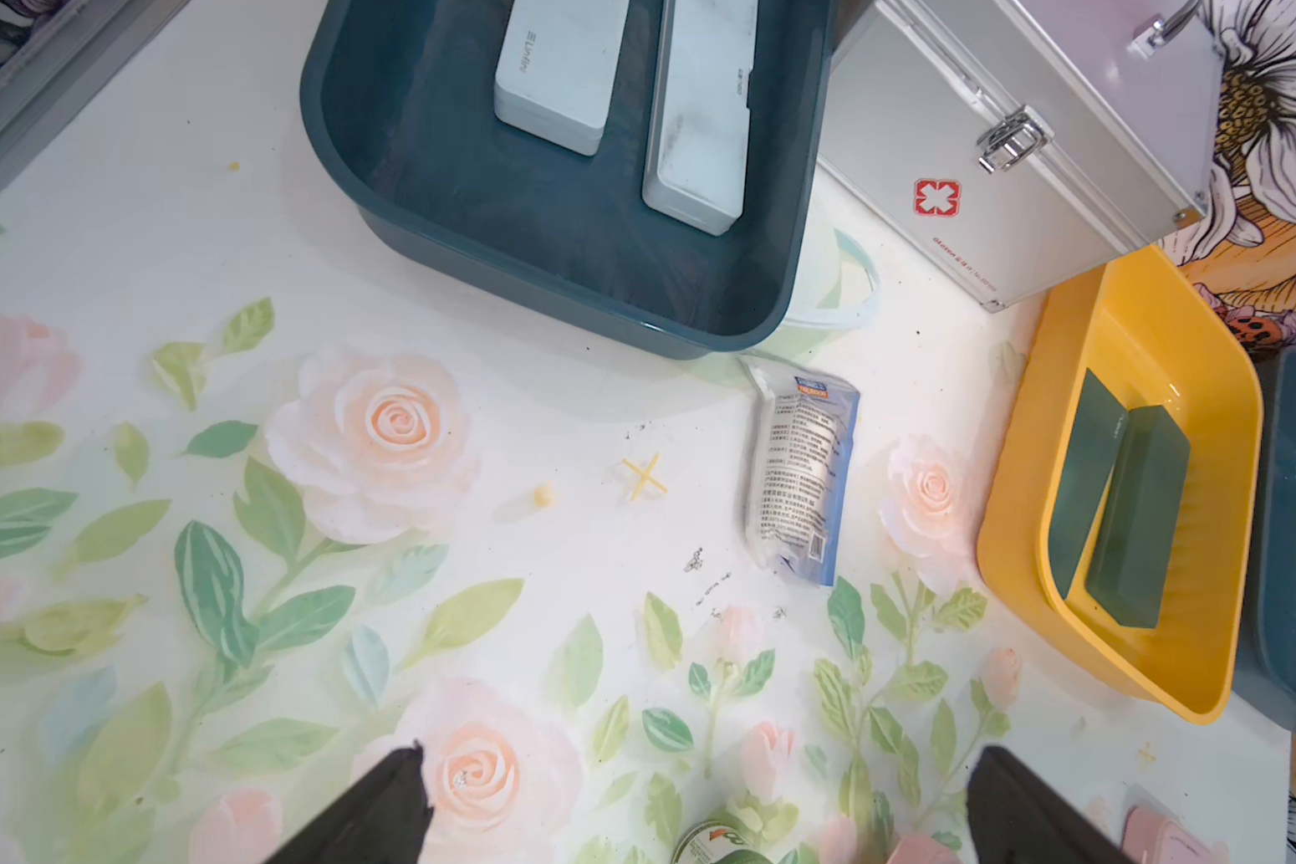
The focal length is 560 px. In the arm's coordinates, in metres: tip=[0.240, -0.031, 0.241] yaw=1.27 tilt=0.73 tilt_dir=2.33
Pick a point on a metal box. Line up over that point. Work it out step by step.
Metal box: at (1019, 122)
Spot straight below the gripper: (532, 625)
Error right in the picture ≈ 0.274 m
Error up in the picture ≈ 0.288 m
Picture right, in the arm's axes = (cos(yaw), sin(yaw)) = (cos(1.27), sin(1.27)) = (0.296, 0.955)
Picture up, in the arm's axes = (-sin(yaw), cos(yaw)) = (-0.955, 0.296)
Move = error right · picture right + error up · picture up = 0.274 · (0.296, 0.955) + 0.288 · (-0.955, 0.296) = (-0.194, 0.347) m
New position = tip + move = (0.240, -0.031) + (-0.194, 0.347) = (0.046, 0.316) m
Distance to move = √((-0.194)² + 0.347²) = 0.398 m
Lined up before moving (within 0.02 m)? 0.398 ≥ 0.02, so no
